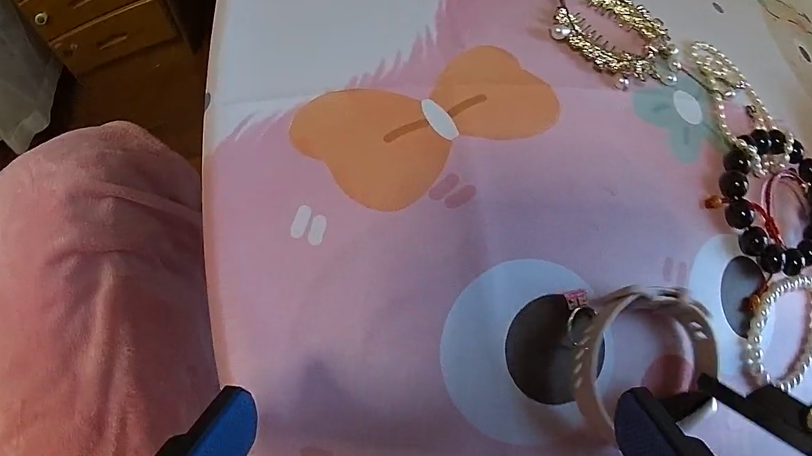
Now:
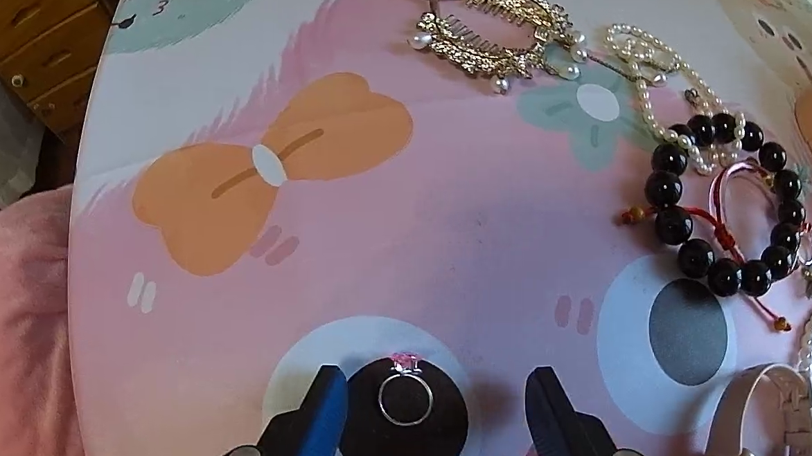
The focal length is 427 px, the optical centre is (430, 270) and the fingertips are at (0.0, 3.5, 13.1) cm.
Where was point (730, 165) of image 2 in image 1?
[778, 172]
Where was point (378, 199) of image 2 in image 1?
[538, 163]
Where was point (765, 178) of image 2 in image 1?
[801, 185]
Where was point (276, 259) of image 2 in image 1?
[455, 203]
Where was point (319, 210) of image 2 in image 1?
[490, 165]
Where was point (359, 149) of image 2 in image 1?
[518, 118]
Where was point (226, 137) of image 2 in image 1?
[393, 87]
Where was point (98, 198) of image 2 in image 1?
[246, 126]
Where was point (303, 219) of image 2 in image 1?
[477, 171]
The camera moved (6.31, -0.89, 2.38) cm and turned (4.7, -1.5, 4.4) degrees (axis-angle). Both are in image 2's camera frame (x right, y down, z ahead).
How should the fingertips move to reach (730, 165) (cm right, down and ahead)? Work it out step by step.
Match in image 1: (778, 172)
Lens distortion: too large to triangulate
Depth by eye ≈ 15.9 cm
Right of the camera ≈ 14.0 cm
Down from the camera ≈ -4.9 cm
From the fingertips = (right, down, depth) − fingertips = (14.0, -4.9, 15.9) − (0.0, 3.5, 13.1) = (14.0, -8.4, 2.8) cm
Between the fingers? no
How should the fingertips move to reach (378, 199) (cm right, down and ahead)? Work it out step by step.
Match in image 1: (538, 163)
Lens distortion: small
Corrected for the turn = (538, 163) rotated by (-4.7, 1.5, -4.4) degrees = (541, 191)
Parallax in x = 541 − 378 = 163 px
Pixels from centre = 541 − 430 = 111 px
Depth = (focal length × move right − pixels from centre × move ahead) / parallax = (427 × 6.31 − 111 × 2.38) / 163 = (2694.37 − 264.18) / 163 = 2430.19 / 163 = 14.9 cm
Right of the camera = (x − centre x) × depth / focal length = (378 − 430) × 14.9 / 427 = -1.8 cm
Down from the camera = (y − centre y) × depth / focal length = (199 − 270) × 14.9 / 427 = -2.5 cm
From the fingertips = (right, down, depth) − fingertips = (-1.8, -2.5, 14.9) − (0.0, 3.5, 13.1) = (-1.8, -6.0, 1.8) cm
Between the fingers? no
